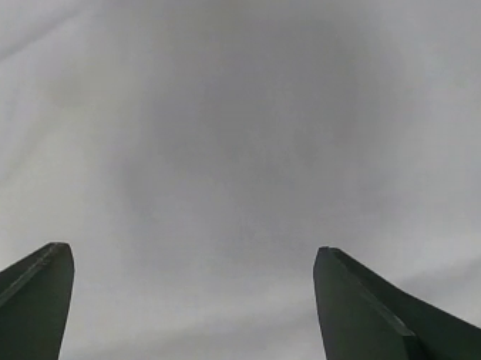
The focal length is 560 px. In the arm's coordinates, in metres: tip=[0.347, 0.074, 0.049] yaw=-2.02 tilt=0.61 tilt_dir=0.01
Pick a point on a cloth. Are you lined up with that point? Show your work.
Cloth: at (199, 66)
Where the gripper would land if lowered straight down: (228, 204)
Error right in the image ≈ -0.010 m
Error up in the image ≈ 0.045 m
Image right, in the arm's axes = (cos(yaw), sin(yaw)) = (cos(-2.02), sin(-2.02)) = (-0.434, -0.901)
Image up, in the arm's axes = (-sin(yaw), cos(yaw)) = (0.901, -0.434)
Move = error right * image right + error up * image up = -0.010 * (-0.434, -0.901) + 0.045 * (0.901, -0.434) = (0.045, -0.011) m
New position = tip + move = (0.347, 0.074) + (0.045, -0.011) = (0.392, 0.063) m
Length of the move = sqrt(0.045^2 + (-0.011)^2) = 0.046 m
Lined up (within 0.02 m)? 0.046 >= 0.02, so no
